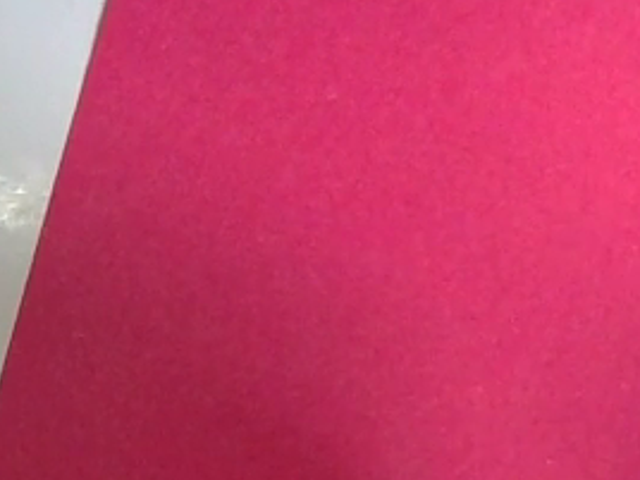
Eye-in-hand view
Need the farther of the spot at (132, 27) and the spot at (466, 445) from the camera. The spot at (466, 445).
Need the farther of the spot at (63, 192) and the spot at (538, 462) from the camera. The spot at (538, 462).
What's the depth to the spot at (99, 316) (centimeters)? Around 8.0 cm.
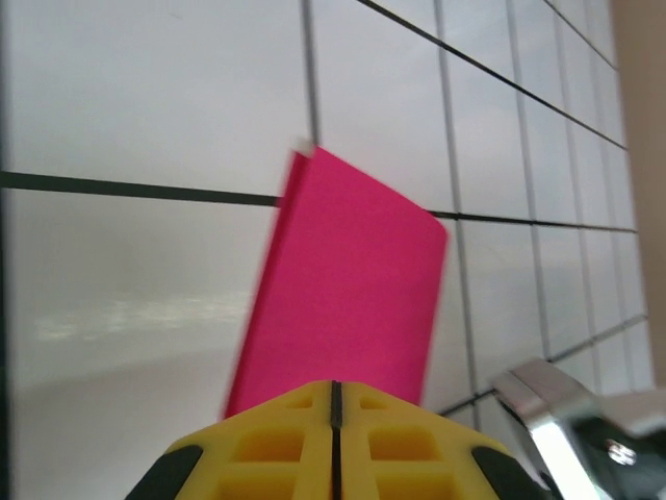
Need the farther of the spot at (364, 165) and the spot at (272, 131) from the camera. The spot at (364, 165).
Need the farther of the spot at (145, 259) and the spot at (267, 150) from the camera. The spot at (267, 150).
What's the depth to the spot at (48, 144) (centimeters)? Around 10.4 cm.
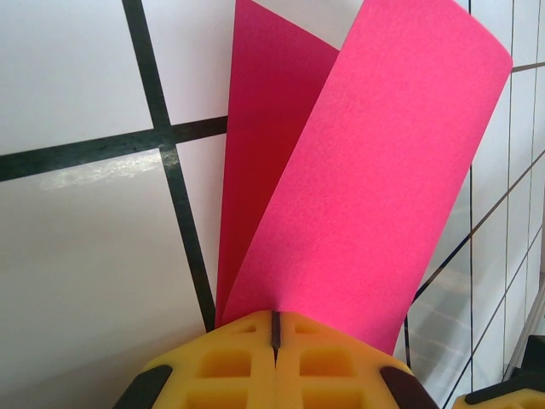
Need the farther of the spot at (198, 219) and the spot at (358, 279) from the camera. The spot at (358, 279).
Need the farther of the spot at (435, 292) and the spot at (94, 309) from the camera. The spot at (435, 292).
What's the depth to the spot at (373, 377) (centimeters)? Around 6.1 cm.
